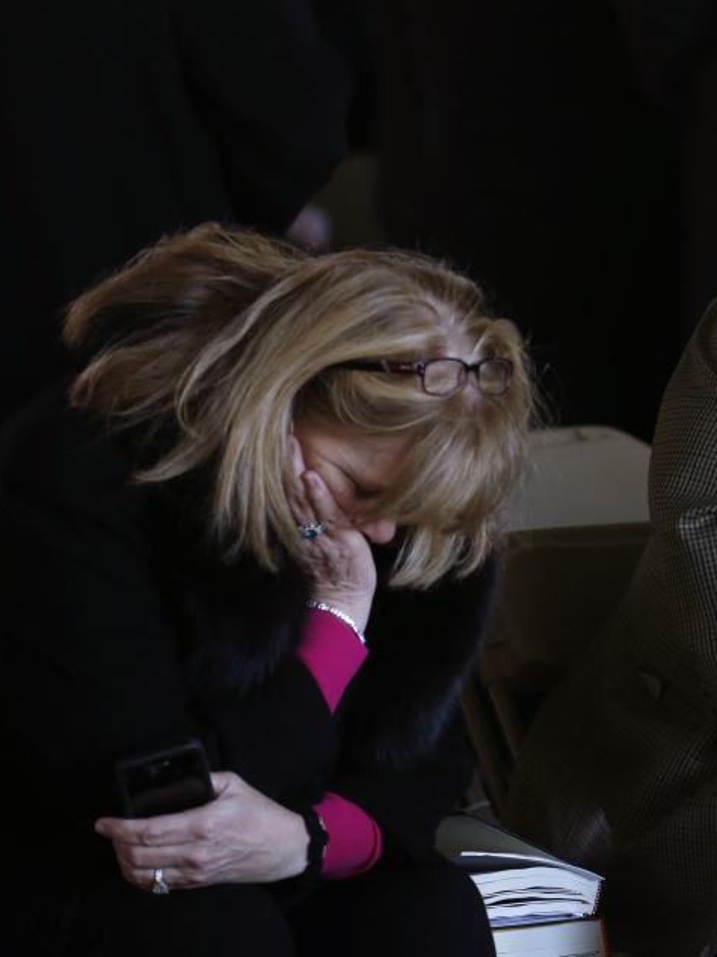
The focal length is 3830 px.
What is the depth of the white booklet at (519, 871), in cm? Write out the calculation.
Edge pixels: (436, 838), (593, 915)
Actual span ≈ 20.0 cm
Apparent span = sqrt((593 - 436)^2 + (915 - 838)^2) = 175 px
Depth = focal length * actual span / apparent span = 3830 * 20.0 / 175 = 437.7 cm
